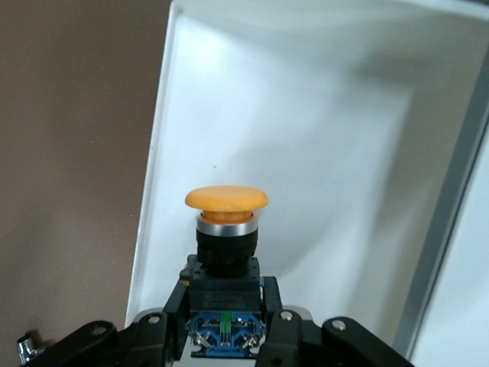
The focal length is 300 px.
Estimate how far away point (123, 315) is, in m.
0.436
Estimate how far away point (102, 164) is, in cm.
39.0
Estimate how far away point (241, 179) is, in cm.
18.3
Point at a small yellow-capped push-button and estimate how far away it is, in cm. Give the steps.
Location: (223, 204)
Edge pixels: (186, 204), (266, 204)
Size in the image = 266 − 186 = 80 px
Actual size ≈ 3.7 cm
Distance = focal length × actual size ÷ size in the image = 300 × 3.7 ÷ 80 = 13.9 cm
